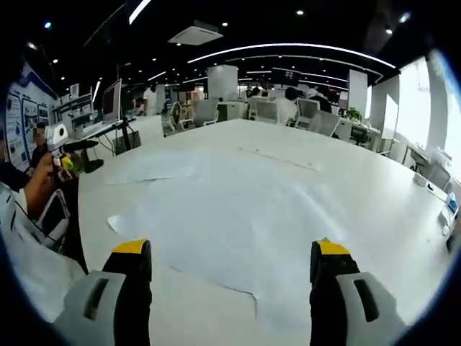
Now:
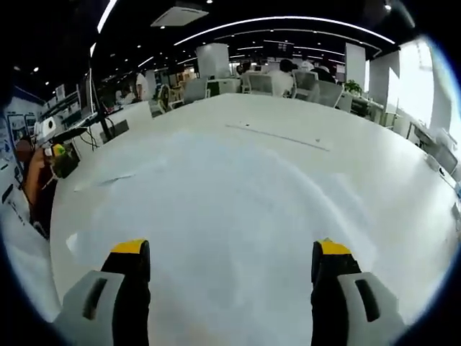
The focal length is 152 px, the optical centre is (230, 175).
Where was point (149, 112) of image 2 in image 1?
[160, 126]
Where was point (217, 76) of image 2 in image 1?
[225, 97]
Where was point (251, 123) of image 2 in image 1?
[259, 148]
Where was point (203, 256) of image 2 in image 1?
[232, 225]
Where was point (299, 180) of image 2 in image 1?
[291, 189]
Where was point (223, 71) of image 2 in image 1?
[231, 93]
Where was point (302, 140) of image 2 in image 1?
[296, 163]
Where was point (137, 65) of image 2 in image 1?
[148, 79]
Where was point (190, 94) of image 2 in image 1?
[200, 114]
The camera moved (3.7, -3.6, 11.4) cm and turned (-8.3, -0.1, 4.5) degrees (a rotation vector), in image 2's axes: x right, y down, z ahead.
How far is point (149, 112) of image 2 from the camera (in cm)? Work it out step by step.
Same point in image 1: (160, 126)
Lens distortion: too large to triangulate
Depth by eye ≈ 179.0 cm
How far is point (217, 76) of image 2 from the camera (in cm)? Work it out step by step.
Same point in image 1: (225, 97)
Lens distortion: too large to triangulate
Depth by eye ≈ 556.4 cm
